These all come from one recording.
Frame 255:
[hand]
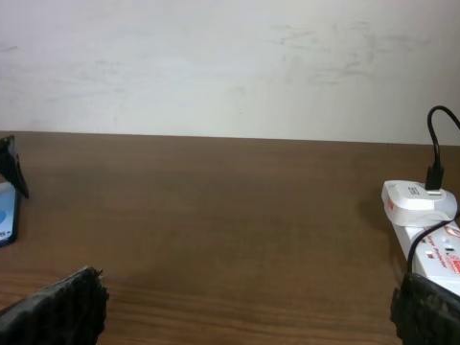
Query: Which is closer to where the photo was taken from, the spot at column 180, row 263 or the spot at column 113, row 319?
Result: the spot at column 113, row 319
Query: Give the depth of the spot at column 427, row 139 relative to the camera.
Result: 56 cm
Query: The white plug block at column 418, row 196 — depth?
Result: 32 cm
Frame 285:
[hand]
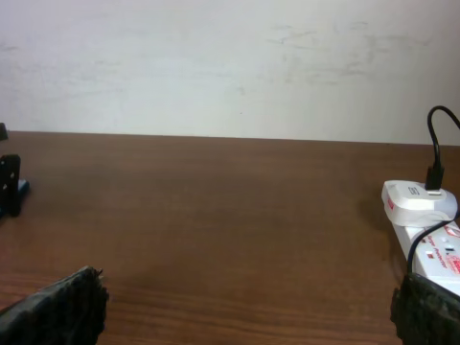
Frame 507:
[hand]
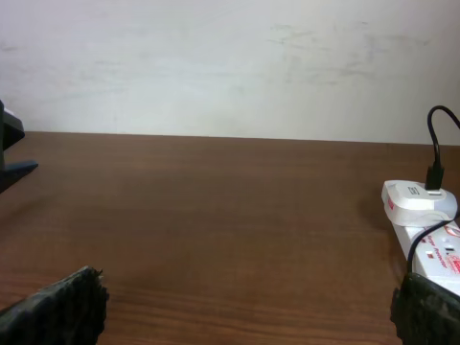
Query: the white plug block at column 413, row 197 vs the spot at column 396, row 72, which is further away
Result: the spot at column 396, row 72
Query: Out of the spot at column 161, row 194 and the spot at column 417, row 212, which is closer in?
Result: the spot at column 417, row 212
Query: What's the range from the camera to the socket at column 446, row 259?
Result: 29 cm
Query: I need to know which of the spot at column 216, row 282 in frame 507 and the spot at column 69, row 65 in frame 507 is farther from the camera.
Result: the spot at column 69, row 65 in frame 507
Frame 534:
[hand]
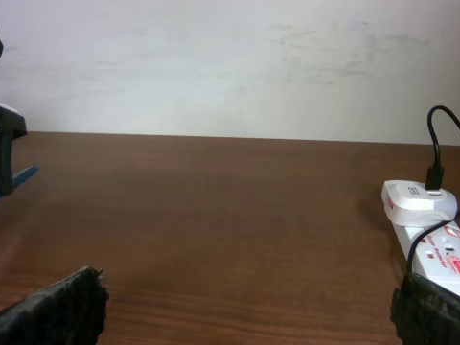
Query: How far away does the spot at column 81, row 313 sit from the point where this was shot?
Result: 9 cm
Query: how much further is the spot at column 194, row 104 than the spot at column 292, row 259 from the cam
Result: 28 cm
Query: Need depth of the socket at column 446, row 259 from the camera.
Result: 29 cm
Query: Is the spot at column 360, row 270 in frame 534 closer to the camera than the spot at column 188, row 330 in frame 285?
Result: no
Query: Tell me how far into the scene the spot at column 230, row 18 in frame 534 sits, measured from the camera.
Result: 53 cm
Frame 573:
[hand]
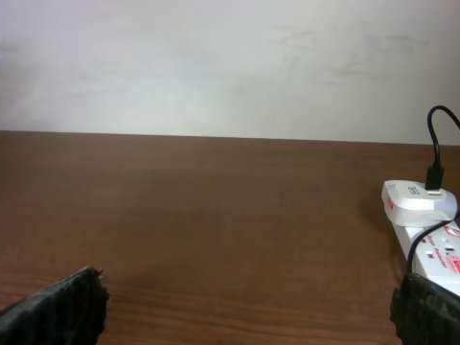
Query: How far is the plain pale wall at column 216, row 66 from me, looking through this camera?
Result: 57 cm
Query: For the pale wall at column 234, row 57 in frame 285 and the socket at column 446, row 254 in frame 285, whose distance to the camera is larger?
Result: the pale wall
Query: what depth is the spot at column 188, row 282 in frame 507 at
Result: 32 cm
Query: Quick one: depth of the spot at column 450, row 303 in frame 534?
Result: 7 cm
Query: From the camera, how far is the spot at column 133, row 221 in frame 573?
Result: 41 cm
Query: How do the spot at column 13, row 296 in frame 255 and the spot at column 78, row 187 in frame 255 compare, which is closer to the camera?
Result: the spot at column 13, row 296 in frame 255
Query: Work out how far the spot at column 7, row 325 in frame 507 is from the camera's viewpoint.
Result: 6 cm
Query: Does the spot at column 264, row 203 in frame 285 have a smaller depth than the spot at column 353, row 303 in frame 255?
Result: no
